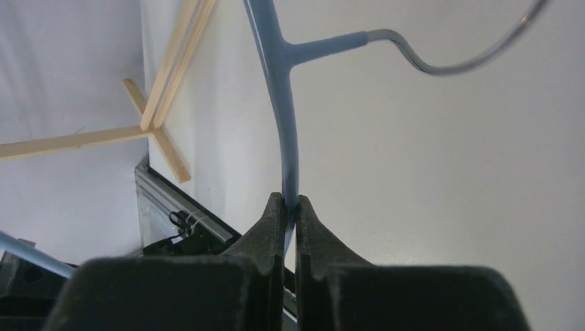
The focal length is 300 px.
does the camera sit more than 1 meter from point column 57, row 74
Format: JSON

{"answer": false}

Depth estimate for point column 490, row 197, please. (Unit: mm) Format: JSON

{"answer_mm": 282}

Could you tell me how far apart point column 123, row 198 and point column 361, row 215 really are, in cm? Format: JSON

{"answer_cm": 68.5}

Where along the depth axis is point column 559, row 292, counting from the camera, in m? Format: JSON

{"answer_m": 0.266}

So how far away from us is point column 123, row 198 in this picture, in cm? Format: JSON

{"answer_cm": 79.3}

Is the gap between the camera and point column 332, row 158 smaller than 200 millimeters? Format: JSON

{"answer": false}

